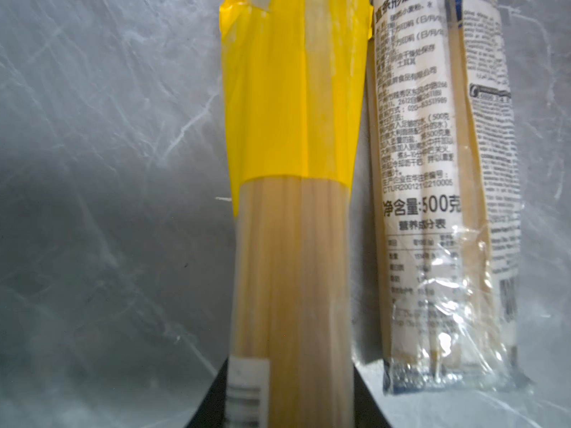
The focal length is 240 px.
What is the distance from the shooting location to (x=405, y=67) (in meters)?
0.125

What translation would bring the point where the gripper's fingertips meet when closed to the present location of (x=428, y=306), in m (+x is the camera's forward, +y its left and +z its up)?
(0.017, -0.066, 0.011)

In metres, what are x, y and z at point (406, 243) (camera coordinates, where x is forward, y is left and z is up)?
(0.116, -0.060, -0.014)

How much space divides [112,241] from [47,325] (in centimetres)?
5.3

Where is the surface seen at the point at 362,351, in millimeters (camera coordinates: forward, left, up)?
(137, -45, -75)

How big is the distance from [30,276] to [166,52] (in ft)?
0.467

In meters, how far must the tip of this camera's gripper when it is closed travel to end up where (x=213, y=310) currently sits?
0.060

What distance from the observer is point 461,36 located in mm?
127

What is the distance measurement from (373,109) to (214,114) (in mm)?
94

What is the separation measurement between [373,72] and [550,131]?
0.131 metres

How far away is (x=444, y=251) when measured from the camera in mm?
111

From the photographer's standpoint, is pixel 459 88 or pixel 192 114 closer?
pixel 459 88

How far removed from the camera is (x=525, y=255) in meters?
0.149

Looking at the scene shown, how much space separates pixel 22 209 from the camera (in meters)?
0.136

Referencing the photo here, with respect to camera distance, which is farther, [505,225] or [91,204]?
[91,204]

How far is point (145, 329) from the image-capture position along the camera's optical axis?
0.133 m

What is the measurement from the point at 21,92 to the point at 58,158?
0.140ft

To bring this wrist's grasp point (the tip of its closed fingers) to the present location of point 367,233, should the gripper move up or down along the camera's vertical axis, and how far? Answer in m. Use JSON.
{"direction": "up", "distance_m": 0.041}

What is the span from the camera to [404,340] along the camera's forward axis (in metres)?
0.112

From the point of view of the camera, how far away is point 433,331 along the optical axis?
0.109m

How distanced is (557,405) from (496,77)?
0.613 feet

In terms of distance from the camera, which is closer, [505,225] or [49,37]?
[505,225]

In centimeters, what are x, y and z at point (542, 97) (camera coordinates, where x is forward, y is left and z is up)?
(16.0, -17.6, 7.4)

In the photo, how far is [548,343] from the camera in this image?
0.145 meters

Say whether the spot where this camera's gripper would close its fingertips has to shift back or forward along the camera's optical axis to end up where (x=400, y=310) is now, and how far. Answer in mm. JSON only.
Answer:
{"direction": "forward", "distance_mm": 21}
